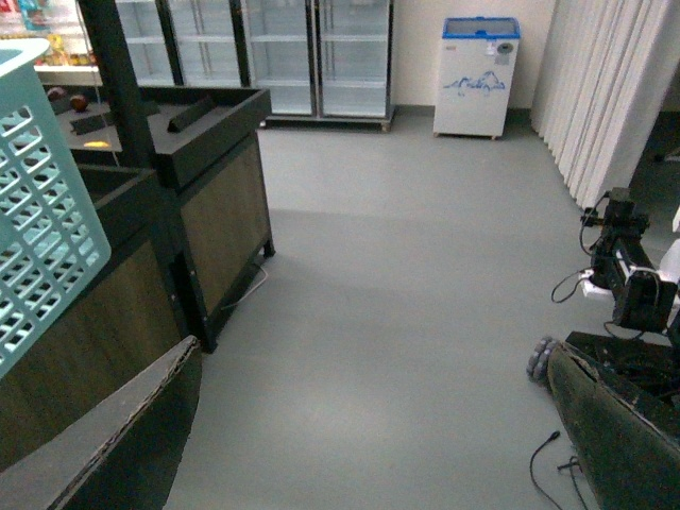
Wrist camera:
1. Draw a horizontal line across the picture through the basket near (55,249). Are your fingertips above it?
No.
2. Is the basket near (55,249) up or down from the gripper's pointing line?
Down.
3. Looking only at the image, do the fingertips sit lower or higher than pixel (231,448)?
Higher.
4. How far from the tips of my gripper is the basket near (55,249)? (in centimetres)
32.6 centimetres.
